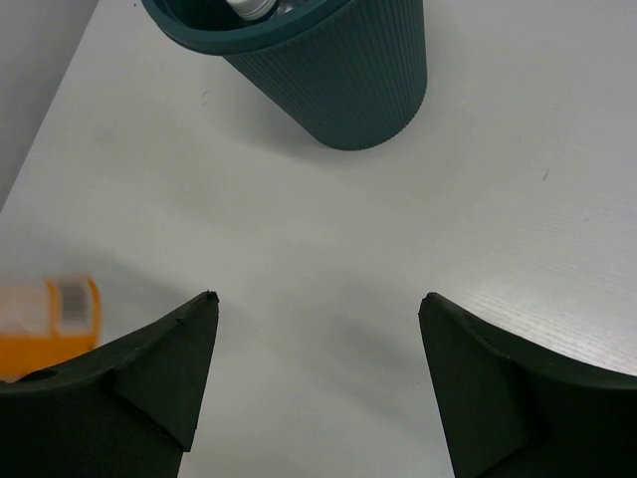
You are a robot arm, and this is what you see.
The range from the camera to the point at (280, 333) is 18.2 inches.
The range from the camera to the point at (454, 150) is 17.0 inches.
The point at (65, 226) lies at roughly 25.1 inches from the camera.
The distance from the camera to the point at (74, 113) exceeds that to the point at (453, 220) by 10.7 inches.
Measured from the camera, the point at (53, 109) is 28.1 inches away.
